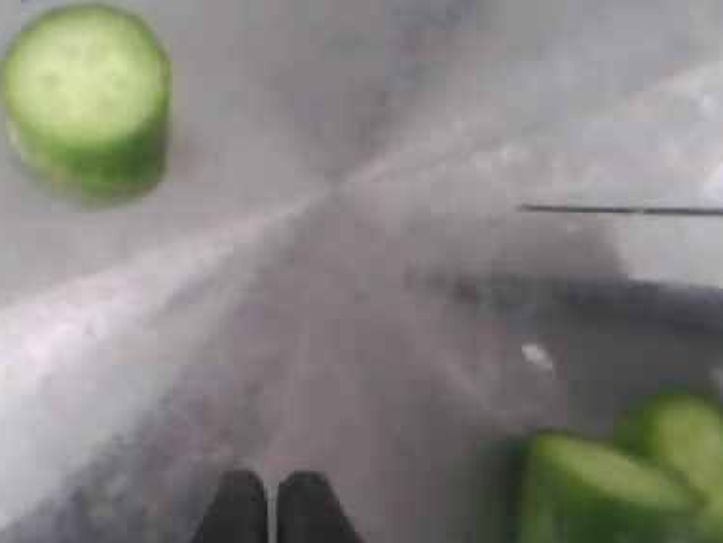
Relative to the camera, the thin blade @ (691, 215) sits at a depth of 7.0 inches.
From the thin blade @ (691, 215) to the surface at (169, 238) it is 3.7 inches.
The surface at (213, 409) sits 5.5 inches from the camera.
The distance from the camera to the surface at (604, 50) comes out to 7.1 inches.
